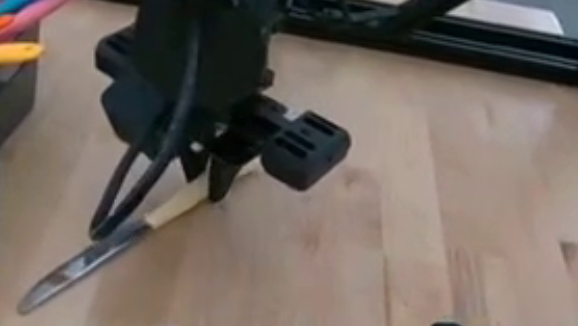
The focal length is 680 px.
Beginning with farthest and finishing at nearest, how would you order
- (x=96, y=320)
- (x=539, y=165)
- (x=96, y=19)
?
(x=96, y=19)
(x=539, y=165)
(x=96, y=320)

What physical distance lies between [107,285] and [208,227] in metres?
0.088

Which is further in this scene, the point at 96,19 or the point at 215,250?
the point at 96,19

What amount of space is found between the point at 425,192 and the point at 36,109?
0.321 metres

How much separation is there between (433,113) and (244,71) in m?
0.336

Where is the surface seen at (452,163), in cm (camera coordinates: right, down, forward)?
(13.6, 0.1, 58.4)

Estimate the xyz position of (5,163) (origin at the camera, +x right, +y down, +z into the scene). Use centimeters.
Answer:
(-21.0, 0.0, 48.5)

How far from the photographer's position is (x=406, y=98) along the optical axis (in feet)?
2.134

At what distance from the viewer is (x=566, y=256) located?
0.514 metres

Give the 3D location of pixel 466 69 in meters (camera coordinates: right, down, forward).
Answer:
(0.180, -0.094, 0.718)

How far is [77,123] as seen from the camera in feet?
1.757

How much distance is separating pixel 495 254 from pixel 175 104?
10.93 inches

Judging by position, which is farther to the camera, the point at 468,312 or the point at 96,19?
the point at 96,19

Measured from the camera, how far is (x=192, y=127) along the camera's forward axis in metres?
0.369

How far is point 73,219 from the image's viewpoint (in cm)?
45.4

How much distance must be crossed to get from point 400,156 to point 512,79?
0.684ft

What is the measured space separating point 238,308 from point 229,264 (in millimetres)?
38

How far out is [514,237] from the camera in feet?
1.709

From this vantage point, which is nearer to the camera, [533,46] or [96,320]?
[96,320]

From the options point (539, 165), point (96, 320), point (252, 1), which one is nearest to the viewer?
point (252, 1)

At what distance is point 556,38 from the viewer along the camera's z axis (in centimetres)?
76.2

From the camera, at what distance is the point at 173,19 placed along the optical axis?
0.330m

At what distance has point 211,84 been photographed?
346 millimetres
